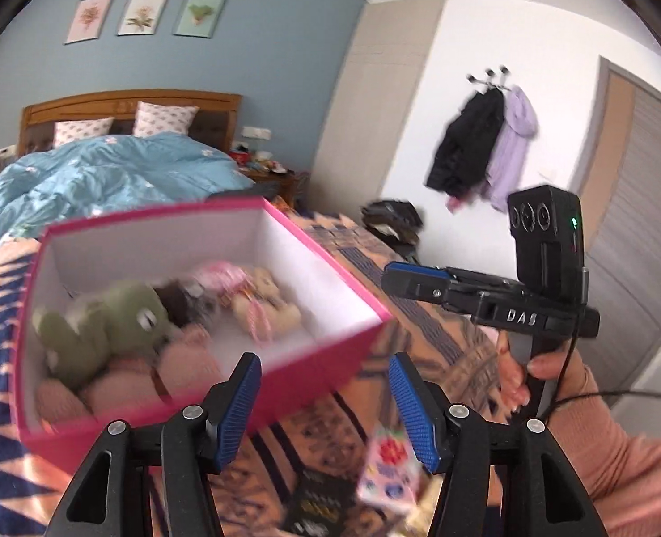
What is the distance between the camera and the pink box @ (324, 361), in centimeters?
19.2 centimeters
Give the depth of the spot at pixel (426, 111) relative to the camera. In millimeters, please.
1526 millimeters
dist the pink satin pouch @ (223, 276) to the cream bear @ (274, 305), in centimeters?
6.8 centimeters
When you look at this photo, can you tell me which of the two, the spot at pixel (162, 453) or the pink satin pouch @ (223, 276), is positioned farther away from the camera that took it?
the pink satin pouch @ (223, 276)
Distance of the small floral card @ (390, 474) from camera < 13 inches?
yes
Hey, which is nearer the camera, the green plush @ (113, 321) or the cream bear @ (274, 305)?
the green plush
